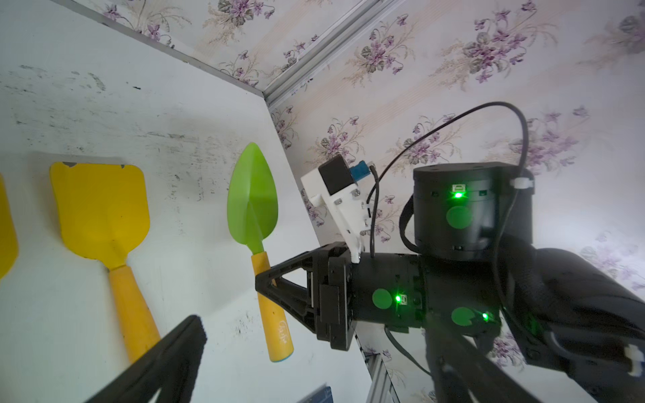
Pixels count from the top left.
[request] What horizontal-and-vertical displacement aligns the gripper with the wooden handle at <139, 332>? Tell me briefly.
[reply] 16.1 centimeters left and 10.4 centimeters down in the gripper's frame.
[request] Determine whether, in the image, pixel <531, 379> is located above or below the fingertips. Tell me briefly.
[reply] Pixel <531, 379> appears below the fingertips in the image.
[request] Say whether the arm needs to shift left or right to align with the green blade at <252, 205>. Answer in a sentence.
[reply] The answer is left.
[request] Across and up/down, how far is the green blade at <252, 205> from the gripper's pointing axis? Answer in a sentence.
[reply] In the gripper frame, pointing the fingers straight at the green blade at <252, 205> calls for a shift of 7.0 centimeters left and 2.4 centimeters down.
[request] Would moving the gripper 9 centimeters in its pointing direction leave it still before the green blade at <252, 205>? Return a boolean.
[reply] True
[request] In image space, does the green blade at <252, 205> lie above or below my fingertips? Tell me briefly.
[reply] The green blade at <252, 205> appears above the fingertips in the 2D image.
